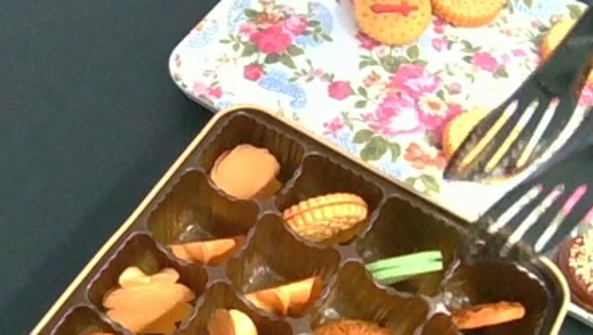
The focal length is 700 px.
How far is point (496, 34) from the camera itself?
48.2 cm

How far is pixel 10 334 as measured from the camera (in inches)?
12.77

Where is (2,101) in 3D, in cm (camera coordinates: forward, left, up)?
(40.1, 17.8, 4.1)

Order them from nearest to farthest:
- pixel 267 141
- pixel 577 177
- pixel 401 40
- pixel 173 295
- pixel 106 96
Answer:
pixel 577 177, pixel 173 295, pixel 267 141, pixel 106 96, pixel 401 40

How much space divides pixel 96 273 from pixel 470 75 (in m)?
0.273

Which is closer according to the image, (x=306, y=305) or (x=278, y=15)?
(x=306, y=305)

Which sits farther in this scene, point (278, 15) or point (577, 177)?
point (278, 15)

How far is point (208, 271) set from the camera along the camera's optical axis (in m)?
0.311

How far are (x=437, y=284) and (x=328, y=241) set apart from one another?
5.3 cm

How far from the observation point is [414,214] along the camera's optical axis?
0.342 m

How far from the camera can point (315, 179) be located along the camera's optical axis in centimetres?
35.3

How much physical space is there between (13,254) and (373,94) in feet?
0.760

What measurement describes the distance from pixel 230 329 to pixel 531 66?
27.8 centimetres

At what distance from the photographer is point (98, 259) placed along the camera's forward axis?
0.291 m

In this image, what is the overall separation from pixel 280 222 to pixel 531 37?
246 mm

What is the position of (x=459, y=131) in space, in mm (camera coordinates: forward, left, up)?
(418, -90, 20)

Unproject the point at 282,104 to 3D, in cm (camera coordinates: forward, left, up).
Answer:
(42.5, 1.0, 3.8)

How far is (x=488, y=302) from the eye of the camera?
0.343 meters

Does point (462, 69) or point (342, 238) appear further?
point (462, 69)

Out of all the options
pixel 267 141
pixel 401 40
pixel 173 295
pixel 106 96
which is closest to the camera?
pixel 173 295

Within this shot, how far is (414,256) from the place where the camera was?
33.1 cm

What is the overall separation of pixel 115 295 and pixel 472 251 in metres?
0.165

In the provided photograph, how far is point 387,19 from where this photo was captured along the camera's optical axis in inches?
18.13
